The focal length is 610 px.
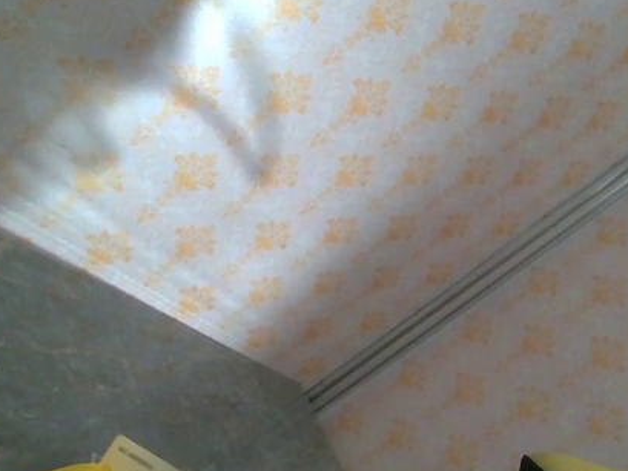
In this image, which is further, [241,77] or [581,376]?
[581,376]

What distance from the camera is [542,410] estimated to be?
826mm

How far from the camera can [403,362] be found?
3.167ft

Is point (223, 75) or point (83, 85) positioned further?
point (223, 75)

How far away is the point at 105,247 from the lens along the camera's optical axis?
2.086ft

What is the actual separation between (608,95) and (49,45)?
68.0cm

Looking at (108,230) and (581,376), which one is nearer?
(108,230)

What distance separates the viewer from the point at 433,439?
2.895ft

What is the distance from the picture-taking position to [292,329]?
868mm

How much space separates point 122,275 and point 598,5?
0.616m

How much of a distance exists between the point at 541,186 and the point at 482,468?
41.1 centimetres

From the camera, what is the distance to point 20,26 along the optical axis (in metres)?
0.466

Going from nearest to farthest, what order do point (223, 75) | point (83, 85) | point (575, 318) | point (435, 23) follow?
point (83, 85) → point (223, 75) → point (435, 23) → point (575, 318)

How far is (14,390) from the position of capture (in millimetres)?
437

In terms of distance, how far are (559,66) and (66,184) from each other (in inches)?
22.58

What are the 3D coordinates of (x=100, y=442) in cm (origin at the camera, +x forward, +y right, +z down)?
(47.8, -17.2, 16.7)

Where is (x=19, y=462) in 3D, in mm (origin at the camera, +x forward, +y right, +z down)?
(396, -198, 153)

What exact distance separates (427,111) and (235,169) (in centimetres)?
23.0

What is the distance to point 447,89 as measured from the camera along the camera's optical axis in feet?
2.245

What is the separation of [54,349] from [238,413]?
271 mm

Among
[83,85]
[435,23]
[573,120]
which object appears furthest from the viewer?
[573,120]

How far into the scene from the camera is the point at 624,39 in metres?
0.744

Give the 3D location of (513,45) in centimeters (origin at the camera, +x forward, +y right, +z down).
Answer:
(68.2, 22.3, -21.2)
